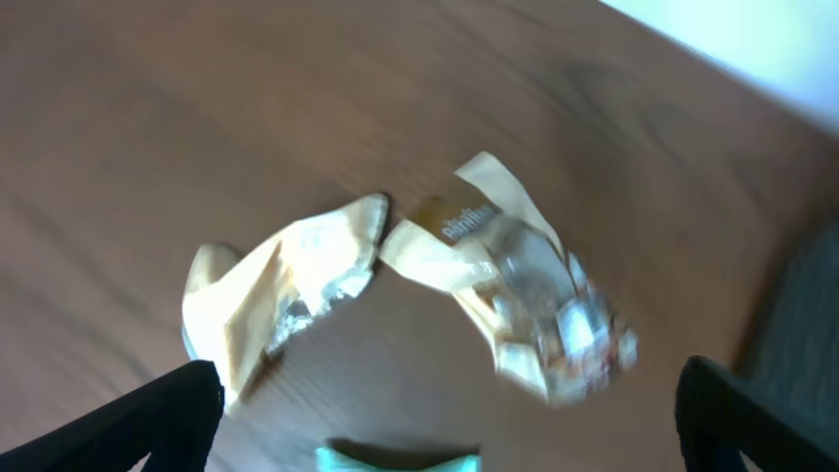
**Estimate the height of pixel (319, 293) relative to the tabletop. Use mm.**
17 millimeters

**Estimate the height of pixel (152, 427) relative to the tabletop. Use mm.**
312 millimeters

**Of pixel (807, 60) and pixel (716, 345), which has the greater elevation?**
pixel (807, 60)

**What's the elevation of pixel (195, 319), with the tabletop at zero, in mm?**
56 millimeters

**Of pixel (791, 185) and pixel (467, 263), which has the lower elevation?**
pixel (791, 185)

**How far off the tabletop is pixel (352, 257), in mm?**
45 millimeters

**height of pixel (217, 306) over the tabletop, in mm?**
64 millimeters

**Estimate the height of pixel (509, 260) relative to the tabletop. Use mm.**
19 millimeters

